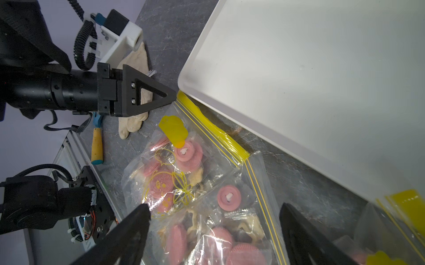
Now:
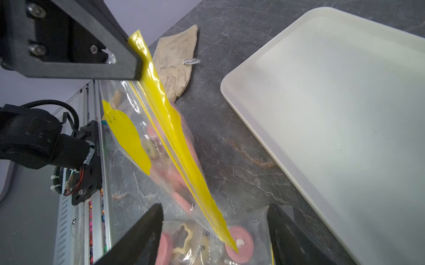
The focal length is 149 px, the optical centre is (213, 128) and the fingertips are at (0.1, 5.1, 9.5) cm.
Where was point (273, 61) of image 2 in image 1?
[213, 44]
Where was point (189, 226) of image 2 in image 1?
[191, 208]
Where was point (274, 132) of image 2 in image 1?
[233, 103]
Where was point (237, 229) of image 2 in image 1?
[224, 189]
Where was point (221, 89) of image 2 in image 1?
[180, 87]
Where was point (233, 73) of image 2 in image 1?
[186, 69]
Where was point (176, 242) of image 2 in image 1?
[186, 225]
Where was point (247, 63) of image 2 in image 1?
[193, 55]
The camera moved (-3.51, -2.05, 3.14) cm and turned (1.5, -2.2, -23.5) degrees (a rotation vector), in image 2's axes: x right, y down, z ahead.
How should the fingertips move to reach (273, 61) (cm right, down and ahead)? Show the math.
In image 1: (213, 44)
Lens distortion: small, but non-square pixels can throw off triangulation
Depth by eye ≈ 26.9 cm
Right of the camera ≈ 10.9 cm
Down from the camera ≈ -11.3 cm
From the fingertips = (right, down, depth) − fingertips = (10.9, -11.3, 26.9) − (0.1, 5.1, 9.5) = (10.8, -16.4, 17.4) cm
Would closing now pinch that exact spot? no
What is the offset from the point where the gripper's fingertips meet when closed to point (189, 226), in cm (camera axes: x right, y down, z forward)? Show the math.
In image 1: (191, 208)
Lens distortion: small
Without the rotation = (191, 208) rotated by (-1.5, 2.2, 23.5) degrees = (165, 198)
Shift in y = 198 − 226 = -28 px
Pixels from centre = 198 − 128 = 70 px
Depth = (focal length × move down − pixels from centre × move ahead) ÷ shift = (149 × (-2.05) − 70 × 3.14) ÷ (-28) = (-305.45 − 219.8) ÷ (-28) = -525.25 ÷ (-28) = 18.8 cm
Right of the camera ≈ -3.0 cm
Down from the camera ≈ 11.5 cm
From the fingertips = (right, down, depth) − fingertips = (-3.0, 11.5, 18.8) − (0.1, 5.1, 9.5) = (-3.1, 6.4, 9.3) cm
Would closing now pinch that exact spot? no
